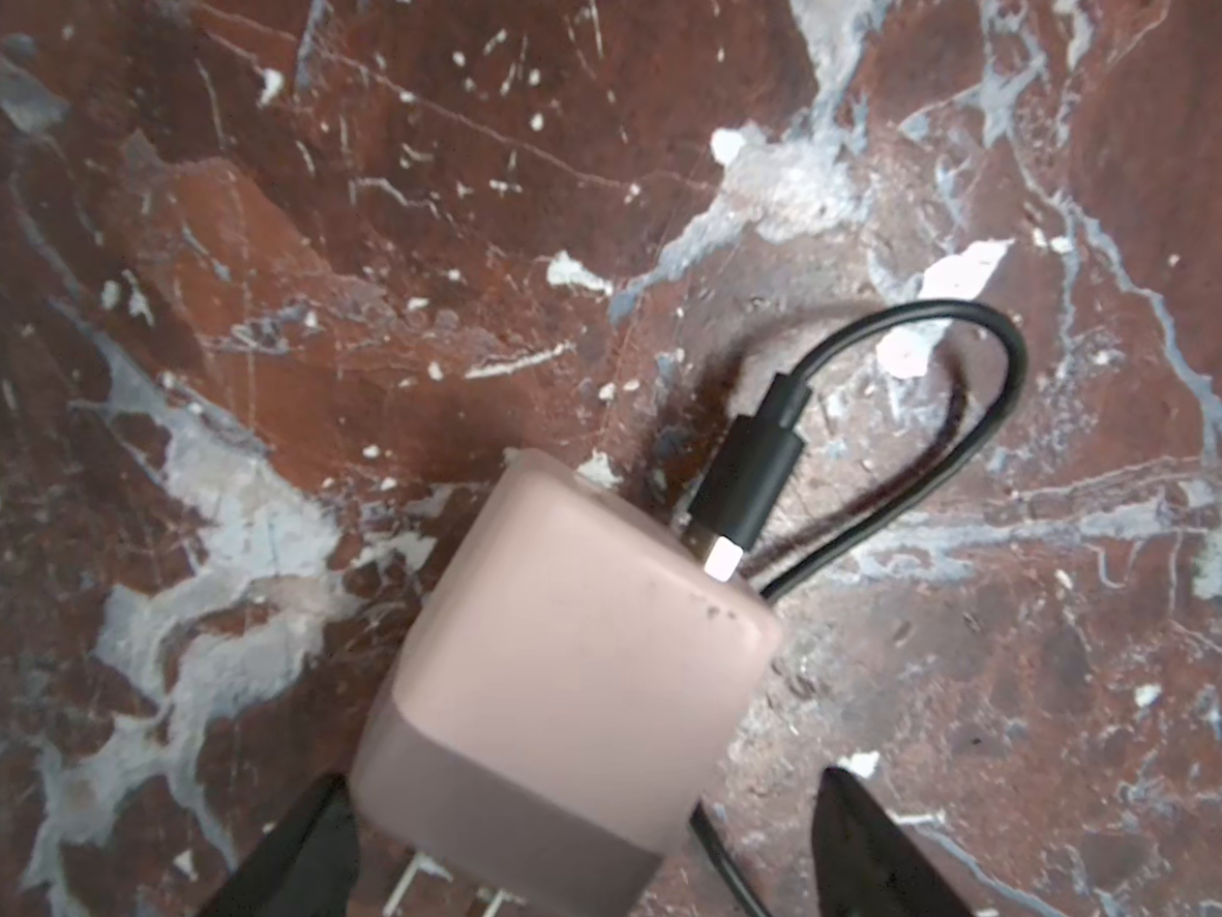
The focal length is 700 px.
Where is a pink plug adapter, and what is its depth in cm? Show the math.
Position in the image: (556, 715)
Endpoints: (475, 879), (654, 520)
Apparent size = √((654 − 475)² + (879 − 520)²) = 401 px
Physical size ≈ 4.9 cm
Distance = focal length × physical size / apparent size = 700 × 4.9 / 401 = 8.6 cm
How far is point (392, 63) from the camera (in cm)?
9.9
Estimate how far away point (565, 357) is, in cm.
10.6
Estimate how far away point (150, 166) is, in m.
0.097
